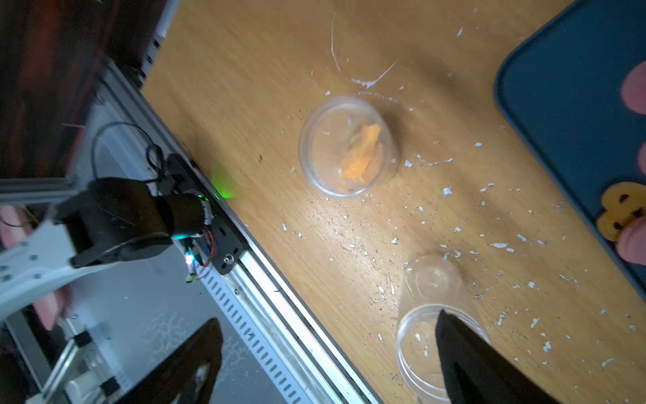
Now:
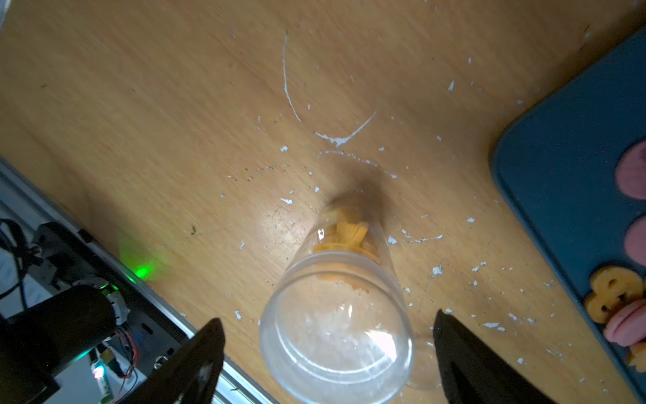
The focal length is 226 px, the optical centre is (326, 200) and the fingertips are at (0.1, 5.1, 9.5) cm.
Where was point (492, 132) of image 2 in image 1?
[496, 65]
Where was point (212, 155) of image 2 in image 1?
[278, 101]
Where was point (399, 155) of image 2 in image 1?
[415, 92]
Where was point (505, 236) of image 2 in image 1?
[511, 158]
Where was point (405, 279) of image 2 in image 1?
[418, 198]
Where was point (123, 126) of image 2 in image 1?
[225, 86]
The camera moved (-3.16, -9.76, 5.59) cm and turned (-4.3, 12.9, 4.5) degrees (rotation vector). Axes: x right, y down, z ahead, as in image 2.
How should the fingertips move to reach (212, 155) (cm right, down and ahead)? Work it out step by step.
Match in image 1: (278, 101)
Lens distortion: small, but non-square pixels can throw off triangulation
Depth by eye ~ 21.6 cm
Right of the camera ~ -11.0 cm
Down from the camera ~ -4.0 cm
Offset = (right, down, depth) - fingertips = (-11.0, -4.0, 21.6) - (0.1, 5.1, 9.5) = (-11.1, -9.1, 12.1) cm
Between the fingers? no
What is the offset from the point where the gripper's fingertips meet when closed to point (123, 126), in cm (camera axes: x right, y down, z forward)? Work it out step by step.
Match in image 1: (225, 86)
Lens distortion: small, but non-square pixels can throw off triangulation
Depth by eye ~ 22.1 cm
Right of the camera ~ -20.0 cm
Down from the camera ~ -6.7 cm
Offset = (right, down, depth) - fingertips = (-20.0, -6.7, 22.1) - (0.1, 5.1, 9.5) = (-20.1, -11.8, 12.6) cm
Between the fingers? no
